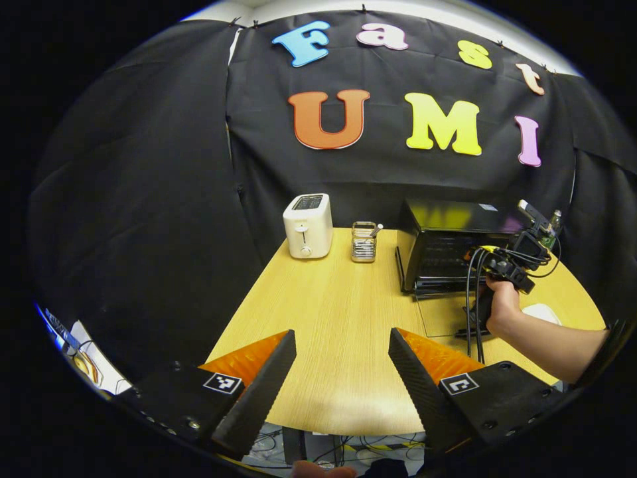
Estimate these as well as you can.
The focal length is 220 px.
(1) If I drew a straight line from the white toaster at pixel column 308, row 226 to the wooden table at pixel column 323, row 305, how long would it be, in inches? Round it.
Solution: 9
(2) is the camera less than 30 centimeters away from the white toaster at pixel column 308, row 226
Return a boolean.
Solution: false
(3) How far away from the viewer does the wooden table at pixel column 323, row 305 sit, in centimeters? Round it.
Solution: 43
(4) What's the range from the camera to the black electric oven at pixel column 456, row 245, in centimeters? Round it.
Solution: 35
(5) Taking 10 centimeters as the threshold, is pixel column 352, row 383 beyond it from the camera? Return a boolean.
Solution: true
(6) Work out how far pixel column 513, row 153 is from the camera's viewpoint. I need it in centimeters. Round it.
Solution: 53
